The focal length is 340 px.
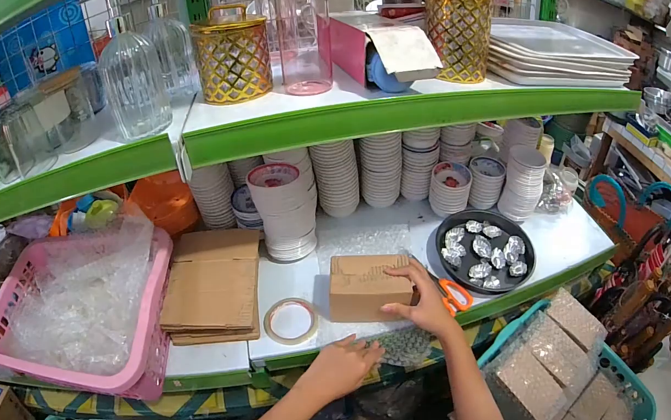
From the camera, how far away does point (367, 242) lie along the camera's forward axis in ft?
2.152

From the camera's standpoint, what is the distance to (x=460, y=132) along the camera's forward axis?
2.219 ft

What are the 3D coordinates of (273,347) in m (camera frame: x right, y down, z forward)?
(-0.103, 0.231, 0.524)

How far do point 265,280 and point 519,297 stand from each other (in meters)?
0.505

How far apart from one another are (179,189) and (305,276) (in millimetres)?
379

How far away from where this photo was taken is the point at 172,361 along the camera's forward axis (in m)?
0.494

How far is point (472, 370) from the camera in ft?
1.400

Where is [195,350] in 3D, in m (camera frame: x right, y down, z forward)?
(-0.242, 0.247, 0.512)

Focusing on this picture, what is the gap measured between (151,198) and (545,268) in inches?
34.94

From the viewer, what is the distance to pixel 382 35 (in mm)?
355

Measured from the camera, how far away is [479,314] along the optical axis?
0.563m

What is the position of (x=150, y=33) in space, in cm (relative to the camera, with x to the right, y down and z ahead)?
(-24.7, -23.8, 35.5)

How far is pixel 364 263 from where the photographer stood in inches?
21.61

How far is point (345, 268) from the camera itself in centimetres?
54.4

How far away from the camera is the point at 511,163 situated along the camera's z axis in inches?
25.82
